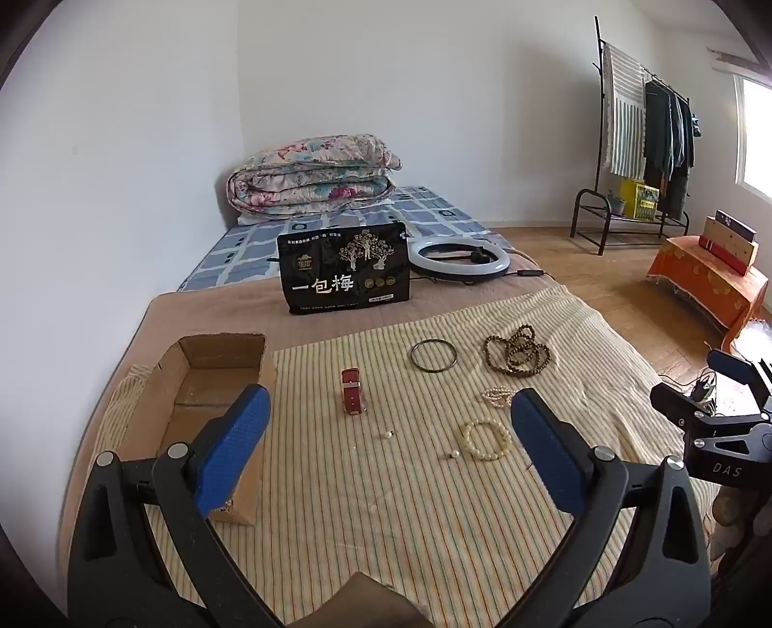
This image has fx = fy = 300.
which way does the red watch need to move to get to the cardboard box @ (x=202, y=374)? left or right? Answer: left
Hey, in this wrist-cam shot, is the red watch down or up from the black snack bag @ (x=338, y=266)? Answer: down
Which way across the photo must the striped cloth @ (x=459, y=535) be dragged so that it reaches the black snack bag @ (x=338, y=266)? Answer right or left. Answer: left
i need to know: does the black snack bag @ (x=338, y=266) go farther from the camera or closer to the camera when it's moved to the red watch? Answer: closer
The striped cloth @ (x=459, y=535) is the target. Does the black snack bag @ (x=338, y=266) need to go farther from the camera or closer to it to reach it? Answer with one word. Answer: closer
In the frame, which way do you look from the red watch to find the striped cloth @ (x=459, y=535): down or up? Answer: down
